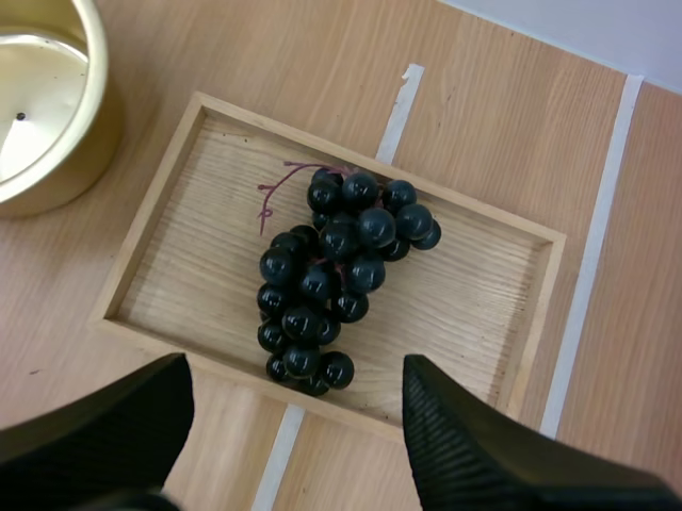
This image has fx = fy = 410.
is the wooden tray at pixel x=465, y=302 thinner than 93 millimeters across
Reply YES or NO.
NO

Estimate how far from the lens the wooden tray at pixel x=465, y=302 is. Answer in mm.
275

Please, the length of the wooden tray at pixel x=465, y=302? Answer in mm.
260

